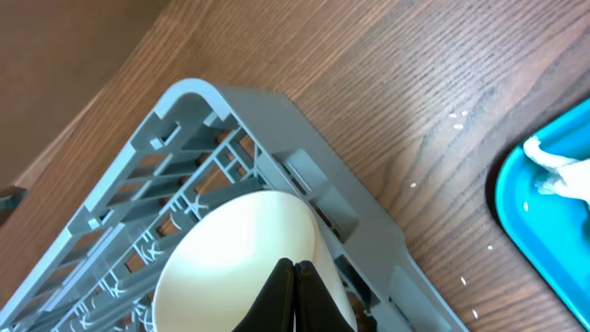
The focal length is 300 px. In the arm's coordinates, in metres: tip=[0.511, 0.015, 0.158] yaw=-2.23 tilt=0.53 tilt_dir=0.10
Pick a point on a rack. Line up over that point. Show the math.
Rack: pixel (363, 226)
Going straight down, the gripper lands at: (356, 206)
Offset right in the image ≈ 0.007 m
Offset up in the image ≈ -0.011 m
Image right, in the arm's axes = (cos(yaw), sin(yaw)) = (cos(-2.23), sin(-2.23)) = (-0.612, -0.790)
Image up, in the arm's axes = (-sin(yaw), cos(yaw)) = (0.790, -0.612)
Move = offset right * image right + offset up * image up = 0.007 * (-0.612, -0.790) + (-0.011) * (0.790, -0.612) = (-0.013, 0.001) m
Target = tip + move = (0.511, 0.015) + (-0.013, 0.001) = (0.498, 0.016) m
Length of the move = sqrt((-0.013)^2 + 0.001^2) = 0.013 m
Lined up before the move (within 0.02 m)? 0.013 < 0.02, so yes
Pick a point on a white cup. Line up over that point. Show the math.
White cup: pixel (234, 254)
Going straight down, the gripper lands at: (356, 206)
Offset right in the image ≈ -0.052 m
Offset up in the image ≈ -0.018 m
Image right, in the arm's axes = (cos(yaw), sin(yaw)) = (cos(-2.23), sin(-2.23)) = (-0.612, -0.790)
Image up, in the arm's axes = (-sin(yaw), cos(yaw)) = (0.790, -0.612)
Move = offset right * image right + offset up * image up = -0.052 * (-0.612, -0.790) + (-0.018) * (0.790, -0.612) = (0.018, 0.052) m
Target = tip + move = (0.511, 0.015) + (0.018, 0.052) = (0.529, 0.067) m
Length of the move = sqrt(0.018^2 + 0.052^2) = 0.055 m
Lined up before the move (within 0.02 m)? 0.055 >= 0.02, so no
